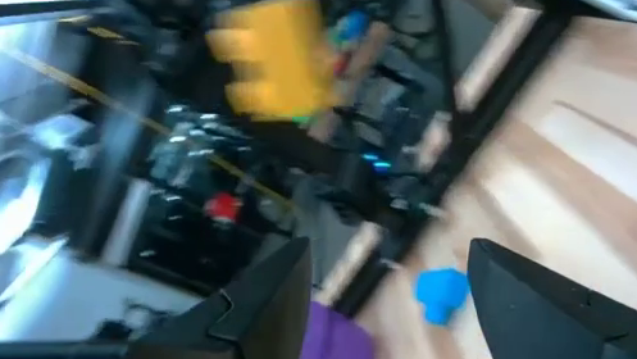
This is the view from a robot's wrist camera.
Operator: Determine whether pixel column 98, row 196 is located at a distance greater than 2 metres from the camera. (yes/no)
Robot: yes
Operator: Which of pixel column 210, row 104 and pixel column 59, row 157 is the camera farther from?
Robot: pixel column 59, row 157
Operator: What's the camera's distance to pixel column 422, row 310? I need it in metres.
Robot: 0.518 metres
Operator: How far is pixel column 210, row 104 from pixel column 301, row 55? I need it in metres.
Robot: 0.379 metres
